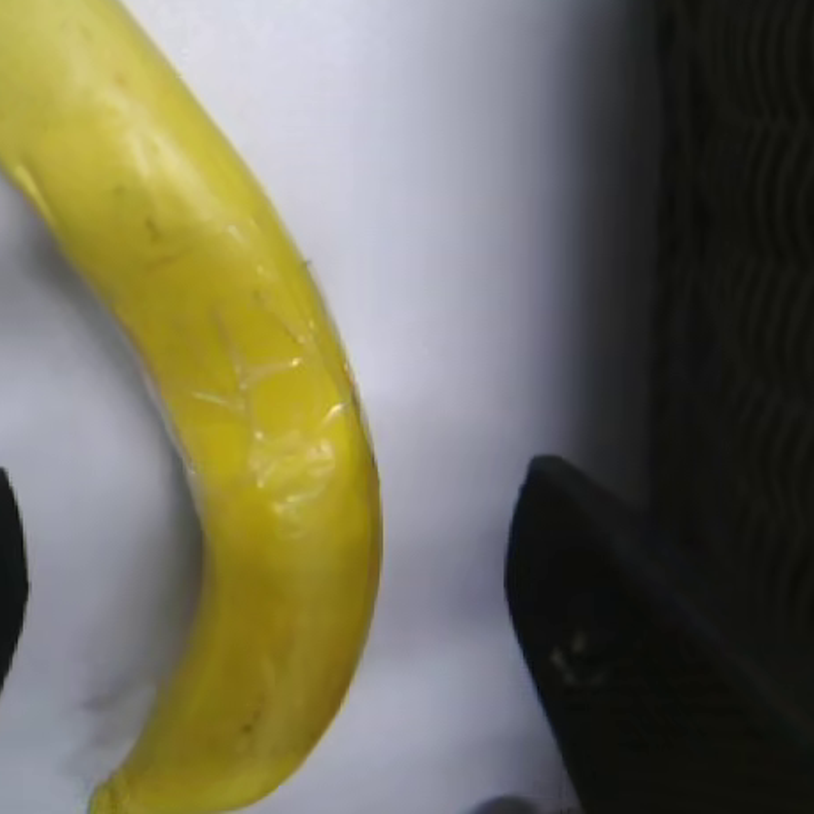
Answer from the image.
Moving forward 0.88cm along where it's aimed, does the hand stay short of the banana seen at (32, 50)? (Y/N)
Y.
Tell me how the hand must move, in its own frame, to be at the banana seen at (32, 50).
31mm to the left, then 62mm up, then 21mm forward.
